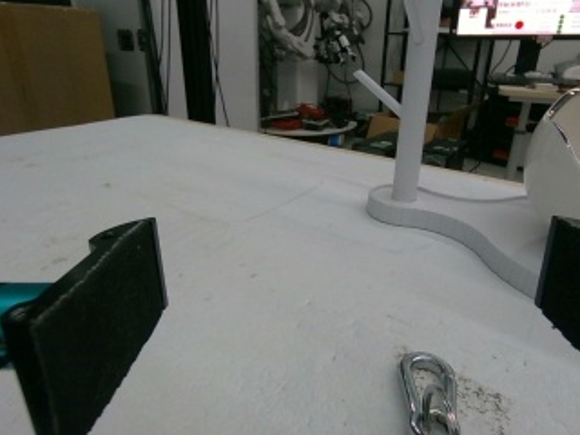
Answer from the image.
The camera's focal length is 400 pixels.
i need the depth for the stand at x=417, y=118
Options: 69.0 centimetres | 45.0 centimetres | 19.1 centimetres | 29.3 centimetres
29.3 centimetres

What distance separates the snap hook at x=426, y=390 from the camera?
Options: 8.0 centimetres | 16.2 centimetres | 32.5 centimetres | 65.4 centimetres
16.2 centimetres

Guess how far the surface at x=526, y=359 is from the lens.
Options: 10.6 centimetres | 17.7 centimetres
17.7 centimetres

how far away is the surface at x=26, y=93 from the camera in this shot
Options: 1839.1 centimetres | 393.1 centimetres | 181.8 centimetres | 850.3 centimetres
181.8 centimetres

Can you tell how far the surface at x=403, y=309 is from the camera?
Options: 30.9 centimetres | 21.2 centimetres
21.2 centimetres

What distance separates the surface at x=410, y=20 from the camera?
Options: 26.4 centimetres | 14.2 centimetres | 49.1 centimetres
26.4 centimetres

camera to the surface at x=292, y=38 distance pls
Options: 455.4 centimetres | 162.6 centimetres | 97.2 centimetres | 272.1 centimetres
272.1 centimetres

